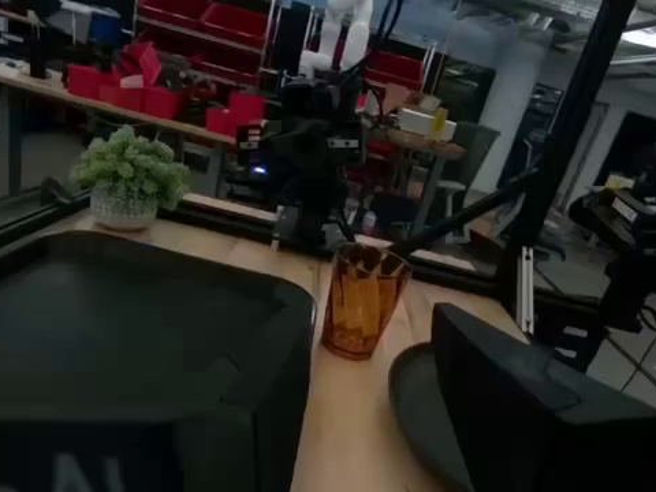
How far away does pixel (29,49) sit from the point where this was shot?
[1] 2.36m
[2] 1.49m
1
If you stretched a string from pixel (234,43) straight to pixel (81,257), how long would it be?
[1] 3.38m
[2] 1.66m
1
Which is further into the scene, pixel (81,257) or pixel (100,387)?
[1] pixel (100,387)
[2] pixel (81,257)
2
